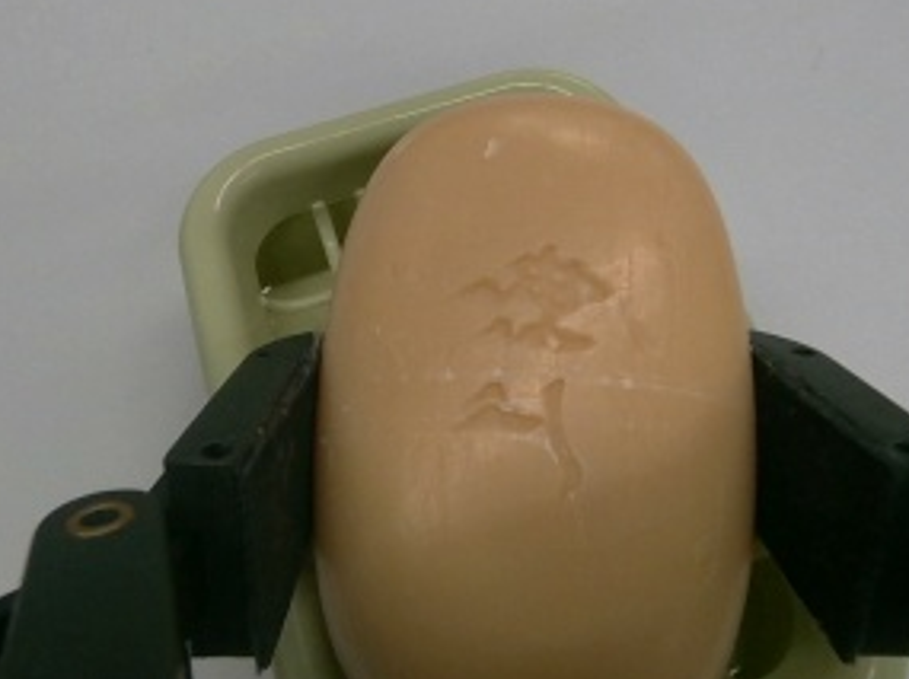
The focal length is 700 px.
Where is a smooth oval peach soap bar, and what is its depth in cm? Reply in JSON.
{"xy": [534, 419], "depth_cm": 7.4}
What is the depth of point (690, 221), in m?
0.085
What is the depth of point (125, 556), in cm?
5.9
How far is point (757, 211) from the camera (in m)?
0.158
